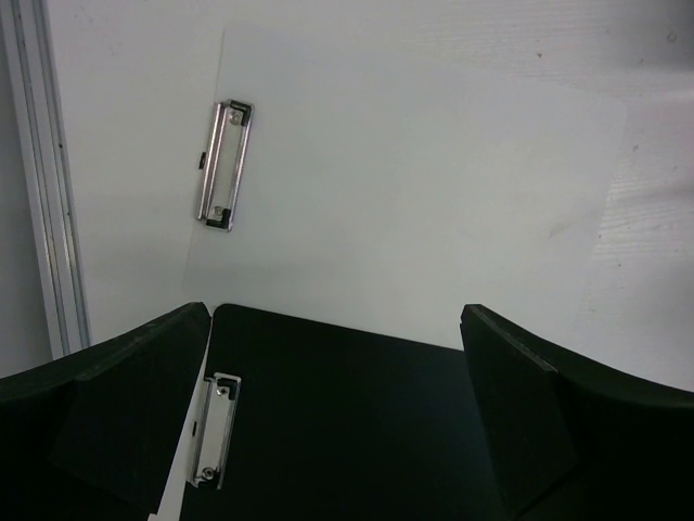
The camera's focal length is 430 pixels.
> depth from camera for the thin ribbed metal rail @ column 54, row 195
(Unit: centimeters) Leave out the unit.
32.9
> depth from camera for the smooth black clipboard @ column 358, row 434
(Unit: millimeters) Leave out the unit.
339
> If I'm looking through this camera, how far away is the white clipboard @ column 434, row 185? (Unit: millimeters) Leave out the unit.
319
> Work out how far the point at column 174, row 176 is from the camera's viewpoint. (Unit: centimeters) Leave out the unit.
32.2
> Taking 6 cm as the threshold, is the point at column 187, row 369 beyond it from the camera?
Yes.
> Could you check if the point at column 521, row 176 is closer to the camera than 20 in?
Yes.
